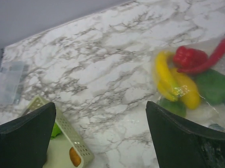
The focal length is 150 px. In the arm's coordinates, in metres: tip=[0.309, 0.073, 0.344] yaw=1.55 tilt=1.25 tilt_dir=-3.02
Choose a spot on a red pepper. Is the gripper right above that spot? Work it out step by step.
Red pepper: at (190, 57)
Going straight down, the gripper lands at: (151, 127)
Gap right in the picture ≈ 0.119 m
Gap up in the picture ≈ 0.152 m
Picture right, in the arm's axes = (cos(yaw), sin(yaw)) = (cos(1.55), sin(1.55)) = (0.021, 1.000)
Picture up, in the arm's axes = (-sin(yaw), cos(yaw)) = (-1.000, 0.021)
Move = gap right × picture right + gap up × picture up = 0.119 × (0.021, 1.000) + 0.152 × (-1.000, 0.021) = (-0.150, 0.122) m
New position = tip + move = (0.309, 0.073) + (-0.150, 0.122) = (0.159, 0.195) m
Length of the move = √((-0.150)² + 0.122²) = 0.193 m
Lined up (within 0.02 m)? 0.193 ≥ 0.02, so no
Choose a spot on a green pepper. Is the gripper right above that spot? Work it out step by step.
Green pepper: at (215, 85)
Going straight down, the gripper lands at: (151, 127)
Gap right in the picture ≈ 0.158 m
Gap up in the picture ≈ 0.079 m
Picture right, in the arm's axes = (cos(yaw), sin(yaw)) = (cos(1.55), sin(1.55)) = (0.021, 1.000)
Picture up, in the arm's axes = (-sin(yaw), cos(yaw)) = (-1.000, 0.021)
Move = gap right × picture right + gap up × picture up = 0.158 × (0.021, 1.000) + 0.079 × (-1.000, 0.021) = (-0.076, 0.160) m
New position = tip + move = (0.309, 0.073) + (-0.076, 0.160) = (0.233, 0.233) m
Length of the move = √((-0.076)² + 0.160²) = 0.177 m
Lined up (within 0.02 m)? 0.177 ≥ 0.02, so no
